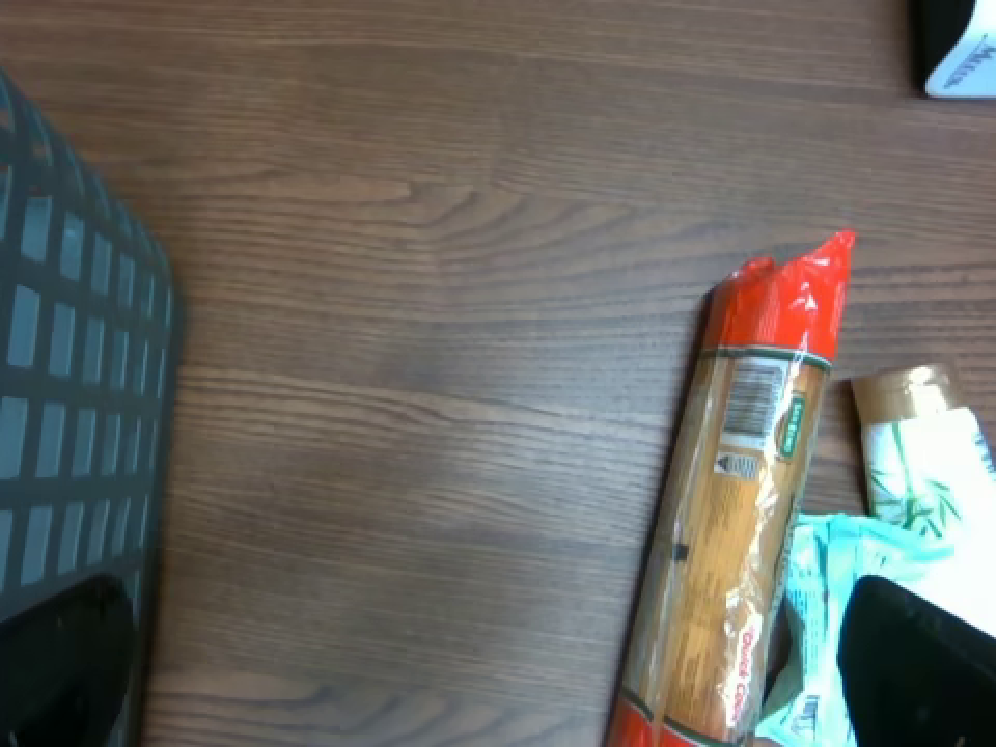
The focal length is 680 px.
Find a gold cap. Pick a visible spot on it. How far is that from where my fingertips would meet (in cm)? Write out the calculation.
Where the fingertips would meet: at (468, 614), depth ≈ 9.5 cm
Gold cap: at (903, 393), depth ≈ 34.2 cm
Forward = object depth - fingertip depth = 34.2 - 9.5 = 24.7 cm
Right of the fingertips ≈ 22.0 cm
Down from the fingertips ≈ -2.5 cm
Total distance = √(forward² + right² + down²) = √(24.7² + 22.0² + (-2.5)²) = 33.2 cm
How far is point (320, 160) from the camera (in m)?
0.395
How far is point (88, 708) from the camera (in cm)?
8.4
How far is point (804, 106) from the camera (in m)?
0.398
